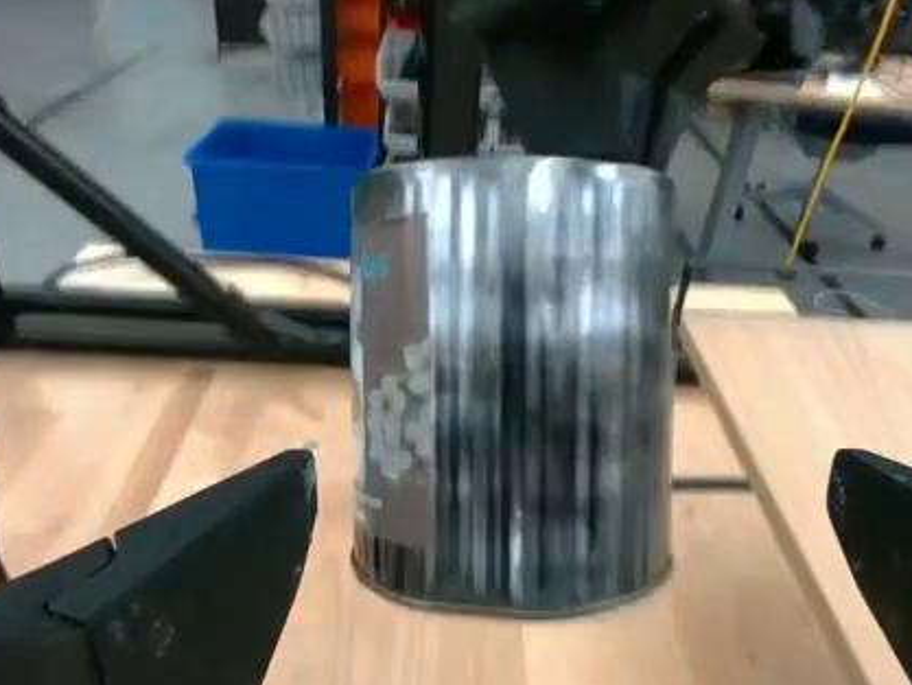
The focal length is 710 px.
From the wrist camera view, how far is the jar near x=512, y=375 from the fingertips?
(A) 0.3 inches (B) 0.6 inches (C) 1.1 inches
(C) 1.1 inches
